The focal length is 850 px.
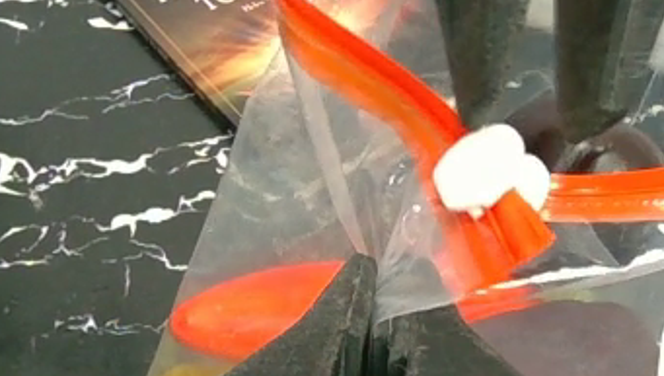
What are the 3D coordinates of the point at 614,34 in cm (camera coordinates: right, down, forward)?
(4.0, -2.2, 11.5)

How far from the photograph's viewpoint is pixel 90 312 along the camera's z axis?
0.386 meters

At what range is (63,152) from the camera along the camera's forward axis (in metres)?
0.437

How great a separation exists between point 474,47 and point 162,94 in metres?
0.367

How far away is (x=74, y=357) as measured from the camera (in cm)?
37.2

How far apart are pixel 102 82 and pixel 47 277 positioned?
0.122 meters

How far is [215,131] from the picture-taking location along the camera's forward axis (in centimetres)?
45.6

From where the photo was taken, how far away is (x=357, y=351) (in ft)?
0.360

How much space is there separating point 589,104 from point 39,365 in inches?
12.05

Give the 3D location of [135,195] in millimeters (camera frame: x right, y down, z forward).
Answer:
(-95, 4, 426)

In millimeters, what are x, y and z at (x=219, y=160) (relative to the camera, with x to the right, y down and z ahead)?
(-57, -14, 445)

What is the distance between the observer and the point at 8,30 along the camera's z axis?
482mm

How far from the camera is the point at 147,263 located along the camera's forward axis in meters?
0.404

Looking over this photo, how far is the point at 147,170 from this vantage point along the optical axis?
43.6cm

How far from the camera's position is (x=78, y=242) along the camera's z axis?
0.407 m

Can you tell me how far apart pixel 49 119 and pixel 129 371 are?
148 millimetres
